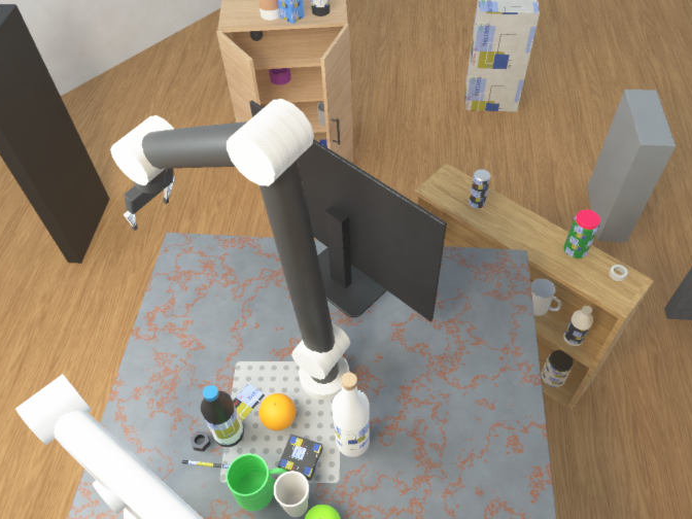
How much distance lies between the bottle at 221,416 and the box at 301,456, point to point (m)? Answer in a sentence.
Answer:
Measured in 3D, the distance from the bottle at 221,416 to the box at 301,456 is 0.20 m.
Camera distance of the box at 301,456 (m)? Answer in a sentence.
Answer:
The box at 301,456 is at a depth of 1.37 m.
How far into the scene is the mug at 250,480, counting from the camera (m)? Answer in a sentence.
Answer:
The mug at 250,480 appears at a camera distance of 1.37 m.
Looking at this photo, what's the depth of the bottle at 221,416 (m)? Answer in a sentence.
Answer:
By my estimate, the bottle at 221,416 is 1.31 m from the camera.
